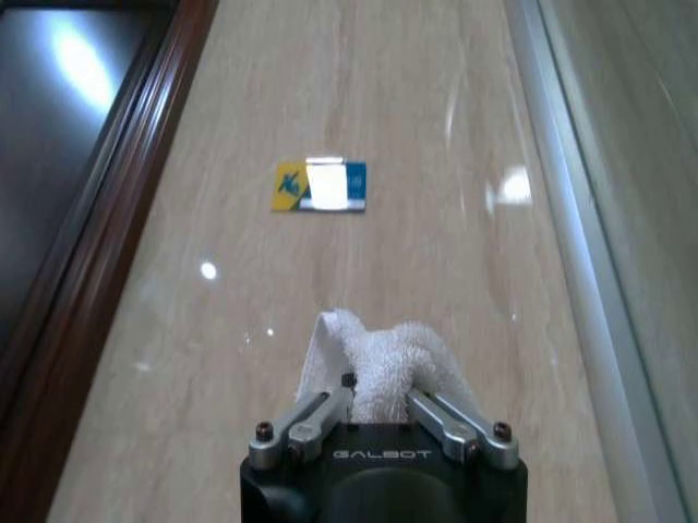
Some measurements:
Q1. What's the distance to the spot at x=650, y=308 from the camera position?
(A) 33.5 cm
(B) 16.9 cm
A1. (A) 33.5 cm

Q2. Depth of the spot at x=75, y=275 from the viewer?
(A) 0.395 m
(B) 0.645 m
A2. (A) 0.395 m

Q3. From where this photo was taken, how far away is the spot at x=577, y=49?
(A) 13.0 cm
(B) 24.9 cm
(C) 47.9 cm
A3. (C) 47.9 cm

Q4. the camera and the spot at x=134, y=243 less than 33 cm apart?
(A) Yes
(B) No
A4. (B) No

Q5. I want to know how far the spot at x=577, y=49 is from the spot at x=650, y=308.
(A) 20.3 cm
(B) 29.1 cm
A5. (B) 29.1 cm

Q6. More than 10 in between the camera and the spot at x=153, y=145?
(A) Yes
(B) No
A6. (A) Yes

